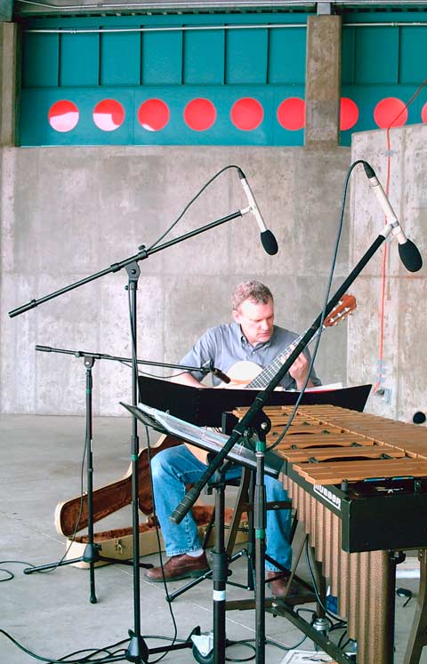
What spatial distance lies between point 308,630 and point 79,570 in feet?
5.15

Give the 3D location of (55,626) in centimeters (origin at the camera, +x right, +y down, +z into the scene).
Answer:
(-66, 124, 361)

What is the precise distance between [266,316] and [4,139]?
6573 millimetres

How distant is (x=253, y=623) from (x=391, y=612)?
133 cm

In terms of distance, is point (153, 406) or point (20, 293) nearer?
point (153, 406)

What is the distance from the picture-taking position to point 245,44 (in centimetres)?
1015

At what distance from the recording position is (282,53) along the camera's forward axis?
10086 millimetres

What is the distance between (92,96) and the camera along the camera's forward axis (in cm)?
1038

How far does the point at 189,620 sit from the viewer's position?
367 cm

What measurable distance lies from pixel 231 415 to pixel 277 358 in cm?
84

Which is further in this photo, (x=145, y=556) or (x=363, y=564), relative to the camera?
(x=145, y=556)

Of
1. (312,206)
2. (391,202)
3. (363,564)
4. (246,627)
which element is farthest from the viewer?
(312,206)

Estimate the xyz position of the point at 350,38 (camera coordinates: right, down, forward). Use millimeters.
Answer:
(1590, -3418, 10008)

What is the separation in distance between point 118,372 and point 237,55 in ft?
13.1

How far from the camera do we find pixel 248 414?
2482 millimetres

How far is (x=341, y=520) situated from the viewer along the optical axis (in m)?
2.52

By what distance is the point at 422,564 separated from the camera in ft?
8.61

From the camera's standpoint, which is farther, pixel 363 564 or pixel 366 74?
pixel 366 74

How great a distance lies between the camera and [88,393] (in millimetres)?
3914

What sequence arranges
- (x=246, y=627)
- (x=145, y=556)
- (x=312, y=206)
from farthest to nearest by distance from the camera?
(x=312, y=206), (x=145, y=556), (x=246, y=627)

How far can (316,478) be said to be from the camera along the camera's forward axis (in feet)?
8.13

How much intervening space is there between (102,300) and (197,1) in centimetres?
366

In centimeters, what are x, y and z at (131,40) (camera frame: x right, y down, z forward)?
(-99, -351, 1034)
